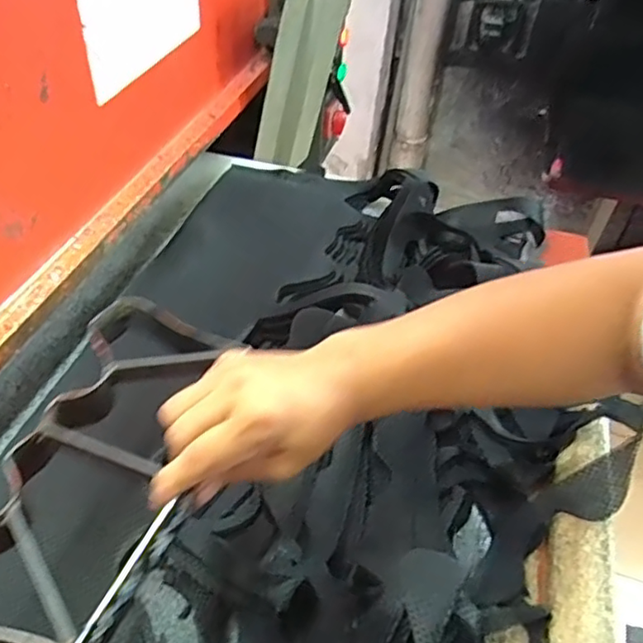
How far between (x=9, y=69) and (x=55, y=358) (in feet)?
0.86

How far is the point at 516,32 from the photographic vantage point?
1.89 m

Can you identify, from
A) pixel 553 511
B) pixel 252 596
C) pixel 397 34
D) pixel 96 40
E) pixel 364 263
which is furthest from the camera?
pixel 397 34

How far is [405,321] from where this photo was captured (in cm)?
40.9

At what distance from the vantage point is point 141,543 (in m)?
0.42

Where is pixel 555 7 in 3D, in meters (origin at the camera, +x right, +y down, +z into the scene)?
(0.626, -0.843, 1.844)

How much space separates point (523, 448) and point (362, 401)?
8.59 inches

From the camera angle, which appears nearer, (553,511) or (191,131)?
(553,511)

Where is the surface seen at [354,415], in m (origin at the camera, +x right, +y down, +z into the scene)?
(0.019, 0.059, 0.371)

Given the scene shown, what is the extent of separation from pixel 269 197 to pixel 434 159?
1493mm

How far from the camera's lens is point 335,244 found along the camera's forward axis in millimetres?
734

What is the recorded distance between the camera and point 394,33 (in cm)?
182.9

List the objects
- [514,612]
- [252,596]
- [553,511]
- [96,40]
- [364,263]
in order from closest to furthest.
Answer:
[252,596] → [514,612] → [553,511] → [96,40] → [364,263]

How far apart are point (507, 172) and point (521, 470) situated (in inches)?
70.25

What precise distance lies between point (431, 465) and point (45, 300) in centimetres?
37.2

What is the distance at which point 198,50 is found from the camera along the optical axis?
2.561ft

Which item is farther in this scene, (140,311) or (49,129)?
(49,129)

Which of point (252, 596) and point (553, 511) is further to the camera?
point (553, 511)

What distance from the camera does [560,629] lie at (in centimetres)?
42.9

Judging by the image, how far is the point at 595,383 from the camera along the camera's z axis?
408 mm

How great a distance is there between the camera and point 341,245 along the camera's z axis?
73.4 centimetres

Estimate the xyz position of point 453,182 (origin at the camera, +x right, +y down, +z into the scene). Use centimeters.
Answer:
(43.4, -45.8, 218.7)

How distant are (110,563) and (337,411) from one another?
0.653ft
